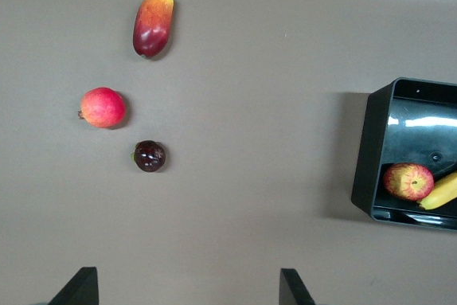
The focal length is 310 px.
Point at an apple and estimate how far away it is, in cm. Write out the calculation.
Pixel: (408, 180)
Edge pixels: (408, 162), (408, 200)
Size in pixels = 200 - 162 = 38 px
Physical size ≈ 6.8 cm
Depth = focal length × physical size / size in pixels = 310 × 6.8 / 38 = 55.5 cm
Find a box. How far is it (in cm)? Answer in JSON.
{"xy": [411, 126], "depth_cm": 60.1}
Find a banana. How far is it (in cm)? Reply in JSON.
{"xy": [447, 188], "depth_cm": 57.0}
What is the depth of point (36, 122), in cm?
62.6
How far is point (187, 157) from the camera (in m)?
0.62
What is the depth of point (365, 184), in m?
0.56
